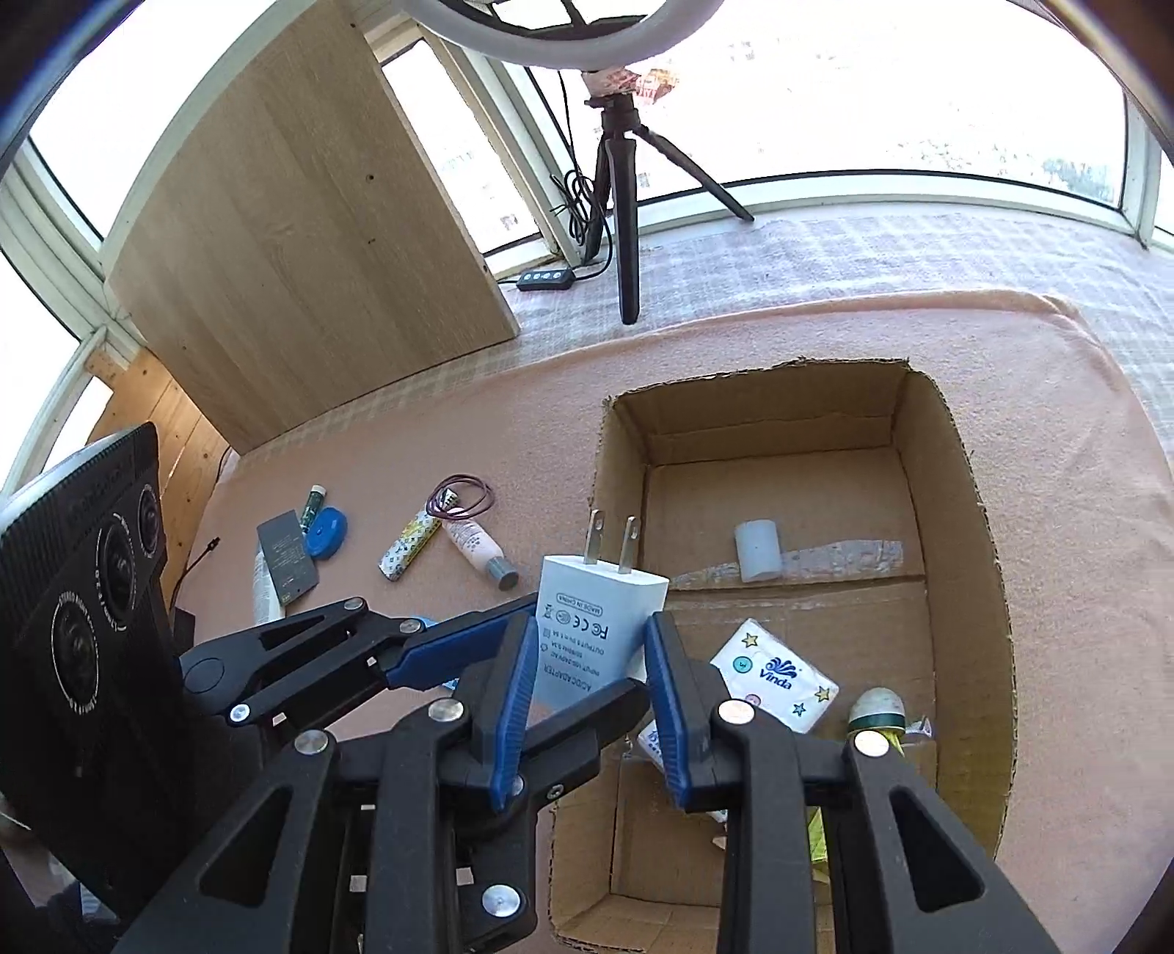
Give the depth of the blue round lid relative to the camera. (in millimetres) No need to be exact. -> 360 millimeters
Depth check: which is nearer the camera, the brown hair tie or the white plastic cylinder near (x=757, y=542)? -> the white plastic cylinder
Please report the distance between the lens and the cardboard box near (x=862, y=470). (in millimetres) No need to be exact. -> 219 millimeters
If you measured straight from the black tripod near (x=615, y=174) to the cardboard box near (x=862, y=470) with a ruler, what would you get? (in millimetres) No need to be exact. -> 282 millimeters
